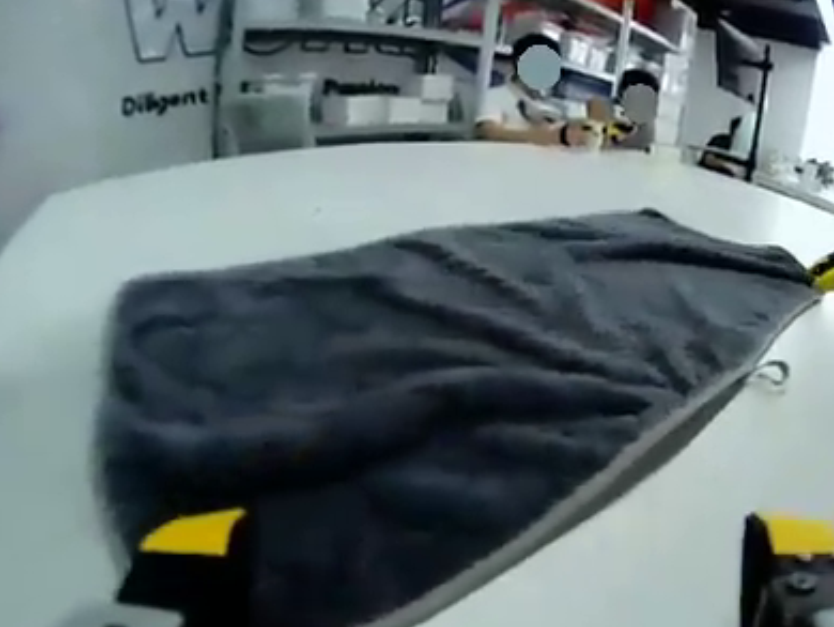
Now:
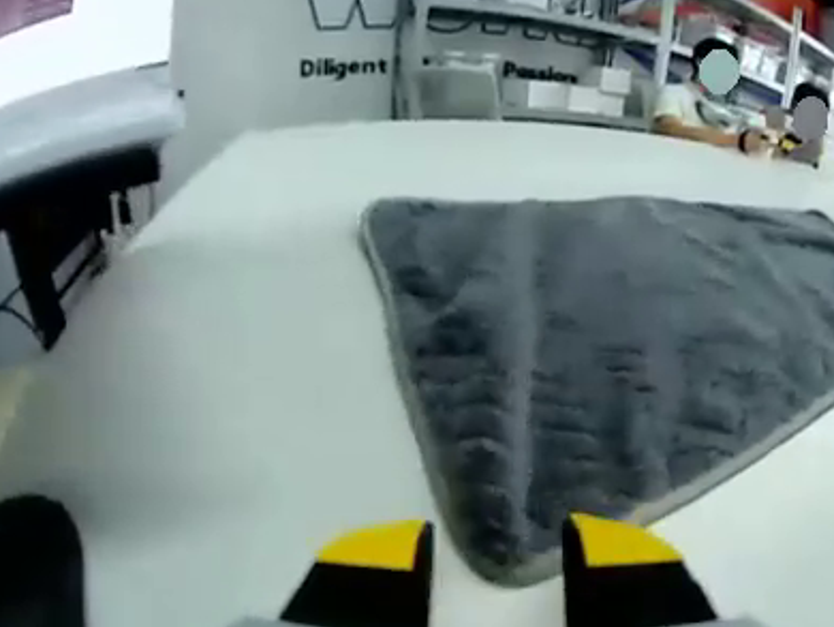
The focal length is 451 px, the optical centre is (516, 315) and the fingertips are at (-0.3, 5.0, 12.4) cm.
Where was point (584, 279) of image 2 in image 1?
[337, 362]
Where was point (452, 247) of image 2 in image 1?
[186, 339]
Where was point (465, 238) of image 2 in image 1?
[204, 324]
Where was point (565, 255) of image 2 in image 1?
[317, 332]
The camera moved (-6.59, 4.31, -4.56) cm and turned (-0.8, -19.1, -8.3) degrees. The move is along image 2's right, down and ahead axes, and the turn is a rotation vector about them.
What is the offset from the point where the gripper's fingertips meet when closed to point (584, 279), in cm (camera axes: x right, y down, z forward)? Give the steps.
Same point in image 1: (337, 362)
Lens distortion: too large to triangulate
Depth ≈ 29.3 cm
Right of the camera = (x - centre x) * depth / focal length = (584 - 516) * 29.3 / 451 = 4.4 cm
Down from the camera = (y - centre y) * depth / focal length = (279 - 315) * 29.3 / 451 = -2.3 cm
From the fingertips = (right, down, depth) - fingertips = (4.4, -2.3, 29.3) - (-0.3, 5.0, 12.4) = (4.7, -7.3, 16.9) cm
Between the fingers? no
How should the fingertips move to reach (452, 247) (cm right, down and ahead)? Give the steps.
Same point in image 1: (186, 339)
Lens distortion: too large to triangulate
Depth ≈ 31.0 cm
Right of the camera ≈ -4.5 cm
Down from the camera ≈ -4.8 cm
From the fingertips = (right, down, depth) - fingertips = (-4.5, -4.8, 31.0) - (-0.3, 5.0, 12.4) = (-4.2, -9.8, 18.6) cm
Between the fingers? no
